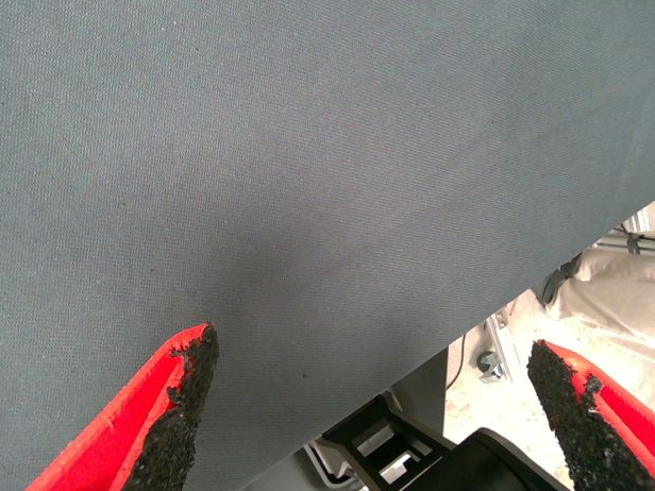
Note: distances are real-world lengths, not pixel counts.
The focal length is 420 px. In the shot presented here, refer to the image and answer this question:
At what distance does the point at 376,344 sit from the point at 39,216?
0.419 feet

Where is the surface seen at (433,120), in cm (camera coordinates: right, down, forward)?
(4.4, -5.2, 17.3)

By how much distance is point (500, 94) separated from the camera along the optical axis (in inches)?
7.25

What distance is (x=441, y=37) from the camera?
0.560ft

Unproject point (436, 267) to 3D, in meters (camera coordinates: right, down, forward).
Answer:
(0.048, 0.010, 0.180)

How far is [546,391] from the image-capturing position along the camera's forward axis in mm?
87

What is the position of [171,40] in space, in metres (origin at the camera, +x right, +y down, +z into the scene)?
(-0.050, -0.066, 0.134)

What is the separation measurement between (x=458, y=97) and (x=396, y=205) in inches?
2.19

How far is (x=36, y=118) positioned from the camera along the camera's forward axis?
123 millimetres

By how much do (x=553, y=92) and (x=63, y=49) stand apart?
202 mm

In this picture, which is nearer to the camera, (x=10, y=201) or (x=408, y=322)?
(x=10, y=201)

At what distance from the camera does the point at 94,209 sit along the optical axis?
0.131 meters

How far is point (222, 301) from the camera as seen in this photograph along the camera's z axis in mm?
147

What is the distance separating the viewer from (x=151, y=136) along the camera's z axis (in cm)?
13.5

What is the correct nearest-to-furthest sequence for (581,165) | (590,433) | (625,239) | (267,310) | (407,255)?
(590,433) → (267,310) → (407,255) → (581,165) → (625,239)

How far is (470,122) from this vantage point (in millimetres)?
180

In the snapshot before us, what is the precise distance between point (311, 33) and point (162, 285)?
104 mm

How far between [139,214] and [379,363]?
0.359 ft

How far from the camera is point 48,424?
13.1 cm

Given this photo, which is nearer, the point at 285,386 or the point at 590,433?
the point at 590,433

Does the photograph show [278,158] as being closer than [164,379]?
No

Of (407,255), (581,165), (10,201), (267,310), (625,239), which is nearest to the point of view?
(10,201)
